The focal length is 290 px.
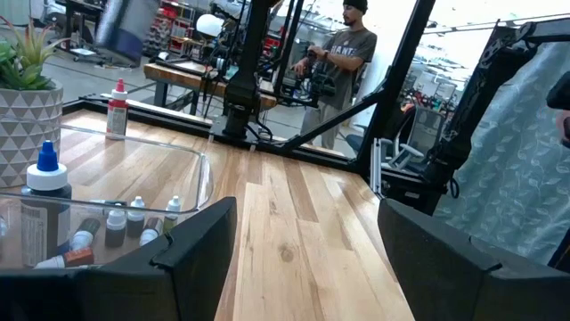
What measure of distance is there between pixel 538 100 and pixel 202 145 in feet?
3.62

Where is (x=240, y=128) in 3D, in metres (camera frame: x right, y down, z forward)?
(-0.120, -0.089, 0.745)

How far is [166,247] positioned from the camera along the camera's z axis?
0.07m

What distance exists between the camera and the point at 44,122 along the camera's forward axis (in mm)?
358

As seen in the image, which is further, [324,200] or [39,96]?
[324,200]

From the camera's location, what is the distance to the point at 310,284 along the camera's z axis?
1.119 ft

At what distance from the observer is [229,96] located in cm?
69.7

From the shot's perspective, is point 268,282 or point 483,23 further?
point 483,23

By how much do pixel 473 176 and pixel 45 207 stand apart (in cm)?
125.6

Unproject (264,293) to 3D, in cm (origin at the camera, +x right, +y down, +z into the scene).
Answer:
(-2.4, 13.9, 30.7)

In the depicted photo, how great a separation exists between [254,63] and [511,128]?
3.124ft

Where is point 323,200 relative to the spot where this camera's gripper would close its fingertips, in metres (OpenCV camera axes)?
(0.062, 0.054, 0.468)

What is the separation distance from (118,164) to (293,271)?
0.32 metres

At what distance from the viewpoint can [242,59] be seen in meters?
0.67

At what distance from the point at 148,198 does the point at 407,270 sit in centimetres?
40.3

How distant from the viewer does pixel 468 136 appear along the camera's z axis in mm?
683

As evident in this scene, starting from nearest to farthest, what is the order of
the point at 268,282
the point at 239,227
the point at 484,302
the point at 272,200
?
the point at 484,302 → the point at 268,282 → the point at 239,227 → the point at 272,200

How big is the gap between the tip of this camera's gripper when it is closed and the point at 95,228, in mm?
221

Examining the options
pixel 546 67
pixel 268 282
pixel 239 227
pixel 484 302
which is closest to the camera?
pixel 484 302

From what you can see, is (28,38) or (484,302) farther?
(28,38)

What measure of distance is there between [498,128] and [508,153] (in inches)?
3.83

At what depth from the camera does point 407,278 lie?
0.09 metres

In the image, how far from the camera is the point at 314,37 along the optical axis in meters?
4.24

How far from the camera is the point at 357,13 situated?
219.1cm

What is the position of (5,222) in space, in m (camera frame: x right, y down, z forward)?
(-0.227, 0.048, 0.231)

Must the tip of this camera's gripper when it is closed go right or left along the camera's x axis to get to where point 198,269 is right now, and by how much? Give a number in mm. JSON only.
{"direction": "left", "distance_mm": 32}

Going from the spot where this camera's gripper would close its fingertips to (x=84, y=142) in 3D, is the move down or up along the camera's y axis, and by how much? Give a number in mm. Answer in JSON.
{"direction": "up", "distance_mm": 56}
